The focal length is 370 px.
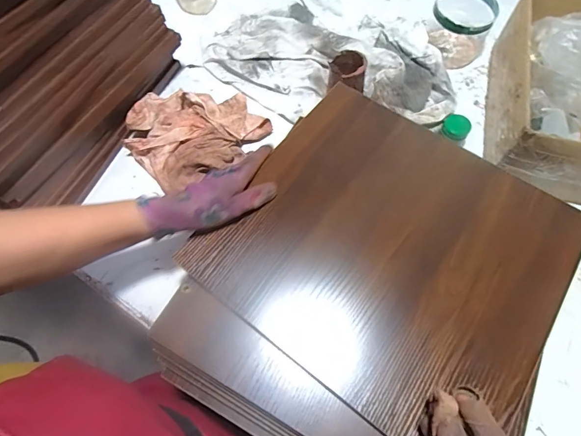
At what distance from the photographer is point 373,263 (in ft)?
1.401

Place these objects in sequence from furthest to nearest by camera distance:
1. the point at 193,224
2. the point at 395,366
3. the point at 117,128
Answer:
1. the point at 117,128
2. the point at 193,224
3. the point at 395,366

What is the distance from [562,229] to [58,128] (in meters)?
0.657

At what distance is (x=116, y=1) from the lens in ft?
1.685

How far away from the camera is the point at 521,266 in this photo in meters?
0.418

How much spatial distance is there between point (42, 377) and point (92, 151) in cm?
40.5

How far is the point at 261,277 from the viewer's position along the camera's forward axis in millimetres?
428

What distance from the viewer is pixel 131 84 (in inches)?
23.17

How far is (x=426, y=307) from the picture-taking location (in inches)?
15.85

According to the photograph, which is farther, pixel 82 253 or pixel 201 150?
pixel 201 150

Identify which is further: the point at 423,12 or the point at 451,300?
the point at 423,12

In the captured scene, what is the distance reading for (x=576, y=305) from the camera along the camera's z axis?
49.0cm

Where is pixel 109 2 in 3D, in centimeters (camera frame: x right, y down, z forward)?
(-24.6, -29.4, 50.5)

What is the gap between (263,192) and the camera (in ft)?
1.496

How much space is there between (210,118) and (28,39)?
236 millimetres

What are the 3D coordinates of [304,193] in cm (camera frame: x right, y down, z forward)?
(1.8, -3.2, 47.5)

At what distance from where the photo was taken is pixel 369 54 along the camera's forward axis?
62.1cm

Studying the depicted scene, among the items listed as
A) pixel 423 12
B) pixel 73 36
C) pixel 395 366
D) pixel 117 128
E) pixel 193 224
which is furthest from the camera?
pixel 423 12

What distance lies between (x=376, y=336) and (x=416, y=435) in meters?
0.092

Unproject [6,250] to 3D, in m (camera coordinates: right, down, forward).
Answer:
(-0.257, 0.028, 0.347)

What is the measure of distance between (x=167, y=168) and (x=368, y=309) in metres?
0.352

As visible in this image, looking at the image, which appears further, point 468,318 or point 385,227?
point 385,227

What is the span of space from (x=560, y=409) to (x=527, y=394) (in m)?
0.118
